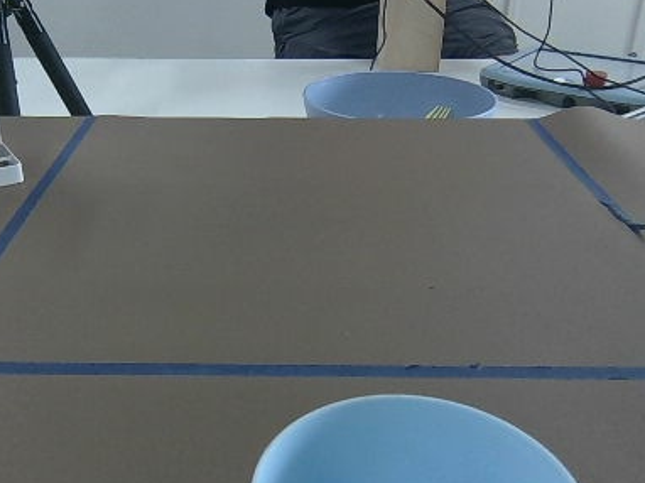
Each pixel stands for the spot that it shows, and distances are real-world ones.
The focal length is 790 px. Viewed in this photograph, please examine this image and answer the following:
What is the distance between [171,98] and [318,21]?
52.8 cm

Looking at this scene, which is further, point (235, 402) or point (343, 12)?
point (343, 12)

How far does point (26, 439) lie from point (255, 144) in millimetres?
385

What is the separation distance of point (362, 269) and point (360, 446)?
256 mm

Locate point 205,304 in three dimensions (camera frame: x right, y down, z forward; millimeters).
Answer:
(-63, 34, 419)

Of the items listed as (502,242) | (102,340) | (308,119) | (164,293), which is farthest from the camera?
(308,119)

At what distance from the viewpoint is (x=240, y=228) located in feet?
1.666

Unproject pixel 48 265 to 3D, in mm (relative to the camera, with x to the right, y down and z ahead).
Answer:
(-161, 14, 453)

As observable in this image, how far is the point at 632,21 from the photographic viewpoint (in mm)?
2618

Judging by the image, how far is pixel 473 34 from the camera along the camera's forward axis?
1.468 m

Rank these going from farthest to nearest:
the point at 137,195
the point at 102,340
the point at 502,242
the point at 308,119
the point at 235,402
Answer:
the point at 308,119, the point at 137,195, the point at 502,242, the point at 102,340, the point at 235,402

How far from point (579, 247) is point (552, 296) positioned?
0.232 feet

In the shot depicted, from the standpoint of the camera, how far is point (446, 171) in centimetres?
61.0

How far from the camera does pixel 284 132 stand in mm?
685

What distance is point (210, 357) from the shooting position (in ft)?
1.227

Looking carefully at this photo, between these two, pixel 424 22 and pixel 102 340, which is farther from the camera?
pixel 424 22

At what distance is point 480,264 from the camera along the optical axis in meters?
0.471

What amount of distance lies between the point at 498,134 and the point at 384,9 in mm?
648

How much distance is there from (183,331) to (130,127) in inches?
13.50

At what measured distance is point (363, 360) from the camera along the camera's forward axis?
1.234 ft

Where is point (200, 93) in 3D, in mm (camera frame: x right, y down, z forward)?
(-182, -218, 1177)

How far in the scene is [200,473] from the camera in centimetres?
29.9

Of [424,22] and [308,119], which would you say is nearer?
[308,119]
